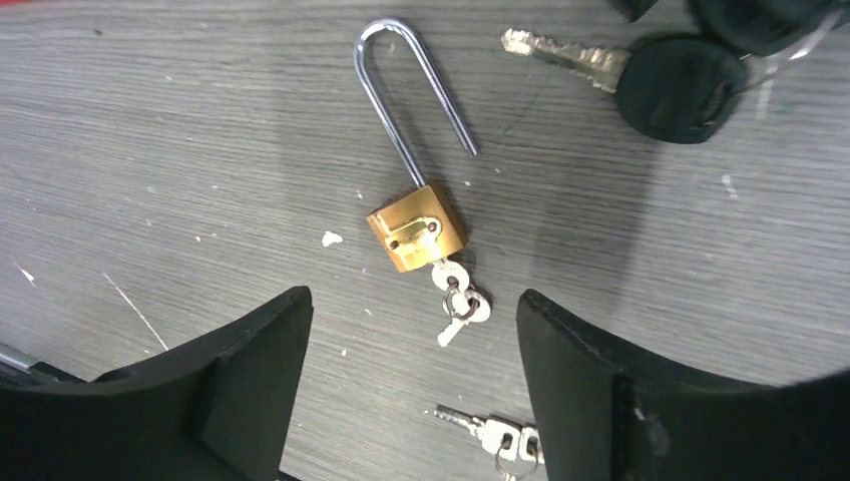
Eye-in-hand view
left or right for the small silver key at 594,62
right
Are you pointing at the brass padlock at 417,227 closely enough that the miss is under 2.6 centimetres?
yep
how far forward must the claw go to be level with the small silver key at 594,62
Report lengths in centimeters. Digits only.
3.5
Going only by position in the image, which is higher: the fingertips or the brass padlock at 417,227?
the brass padlock at 417,227
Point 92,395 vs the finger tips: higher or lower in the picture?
lower
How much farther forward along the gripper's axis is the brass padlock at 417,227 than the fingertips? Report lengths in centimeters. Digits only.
2.3
